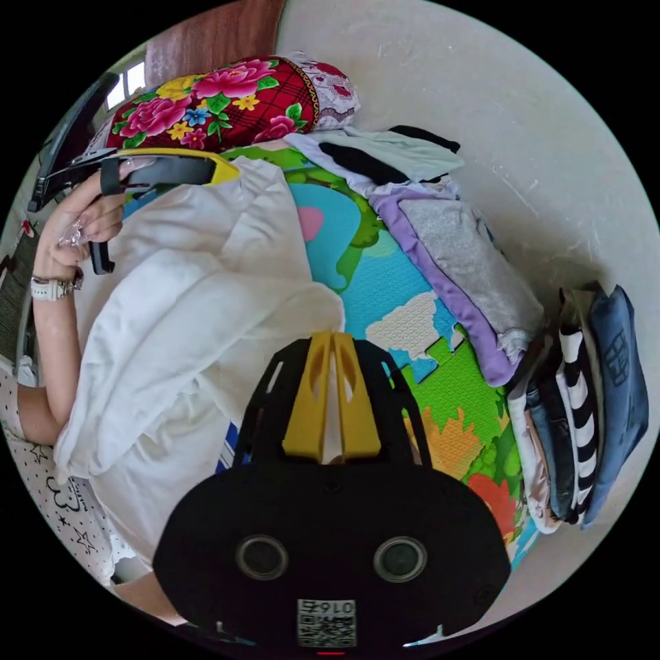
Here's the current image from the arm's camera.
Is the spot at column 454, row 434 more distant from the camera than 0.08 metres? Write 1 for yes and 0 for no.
1
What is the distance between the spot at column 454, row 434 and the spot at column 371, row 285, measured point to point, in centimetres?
24.0 centimetres.
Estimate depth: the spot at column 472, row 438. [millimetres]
212 millimetres.
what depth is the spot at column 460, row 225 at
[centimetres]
30.8 centimetres.
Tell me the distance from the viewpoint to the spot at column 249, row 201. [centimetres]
27.4 centimetres.
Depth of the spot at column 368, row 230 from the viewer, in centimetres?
30.5 centimetres.
